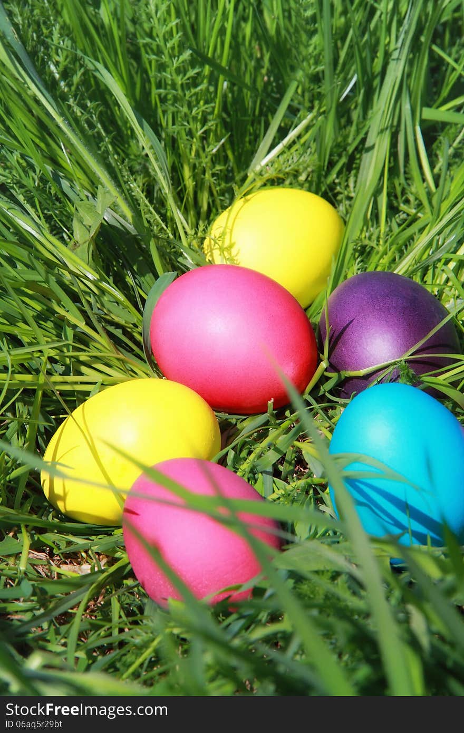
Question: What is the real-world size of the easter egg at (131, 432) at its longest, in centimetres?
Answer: Roughly 5.8 centimetres.

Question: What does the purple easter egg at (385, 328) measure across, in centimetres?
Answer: Roughly 4.7 centimetres.

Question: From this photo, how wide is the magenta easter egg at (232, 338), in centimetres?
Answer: Roughly 4.7 centimetres.

